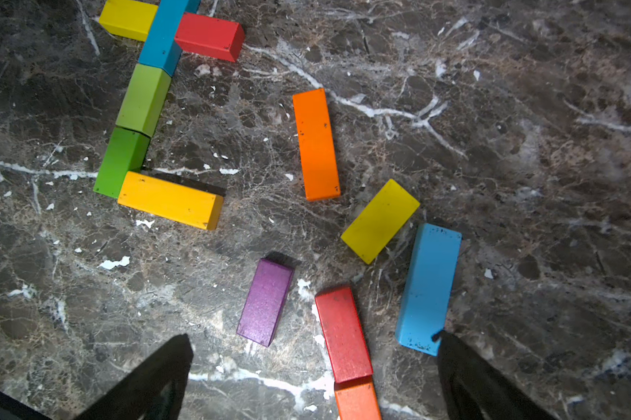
The left/right displacement of the yellow block near (392, 206) relative to the tool tip is 0.06 metres right.
Distance from the claw tips to the red block near (207, 36) is estimated at 0.26 metres.
The horizontal offset in the image from the tool tip to the purple block near (263, 308) is 0.04 metres left.
